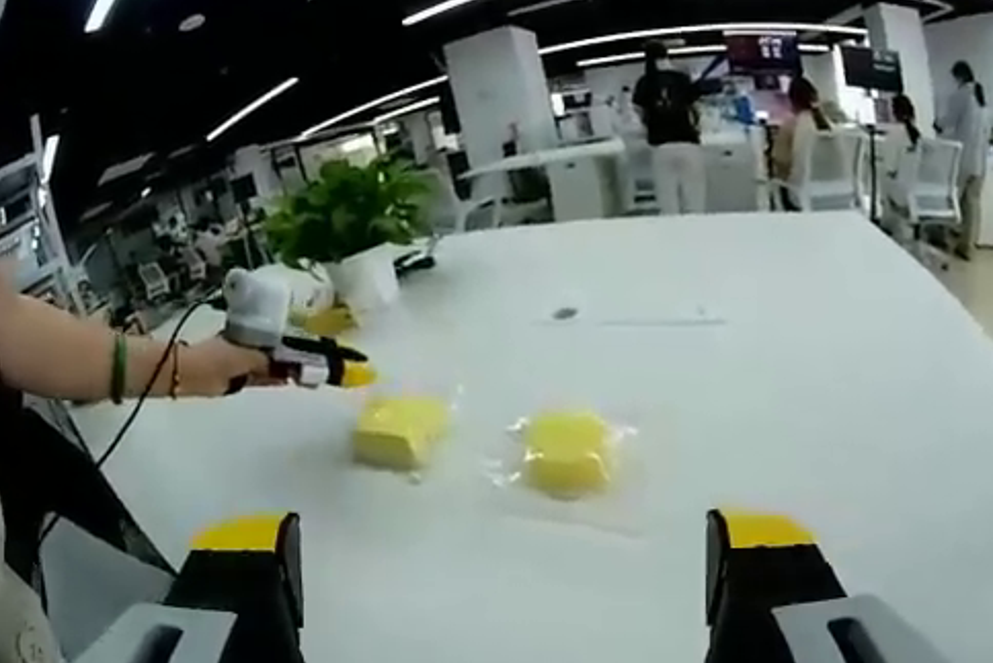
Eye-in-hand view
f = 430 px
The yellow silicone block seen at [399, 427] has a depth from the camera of 43 cm.
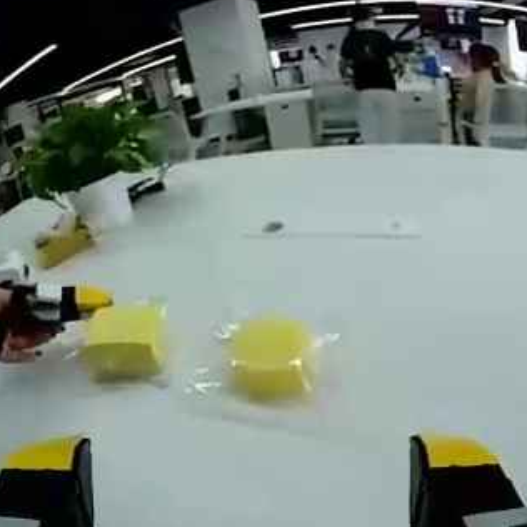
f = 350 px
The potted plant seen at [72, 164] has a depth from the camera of 68 cm.
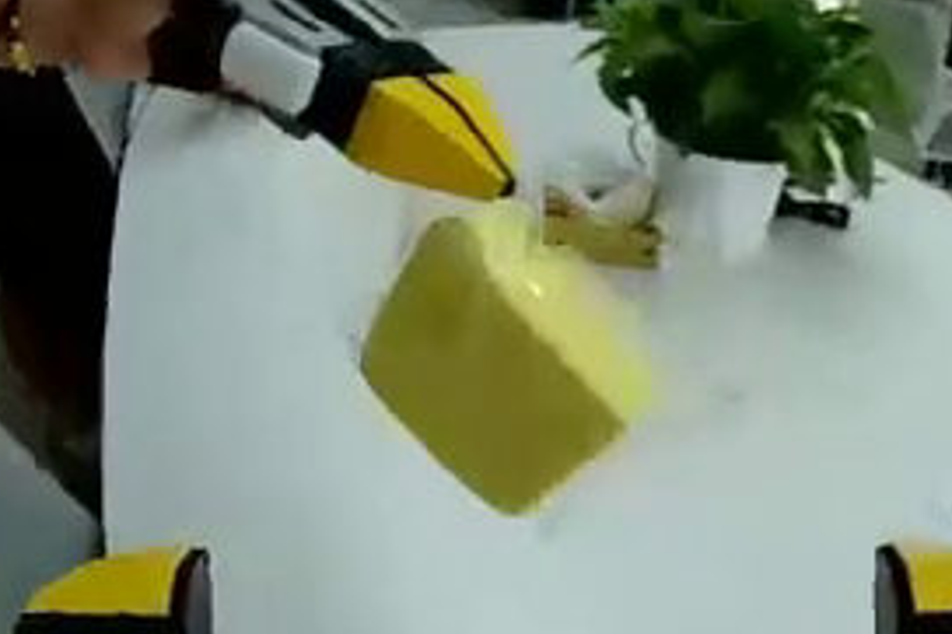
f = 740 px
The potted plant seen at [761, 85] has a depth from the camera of 71 cm.
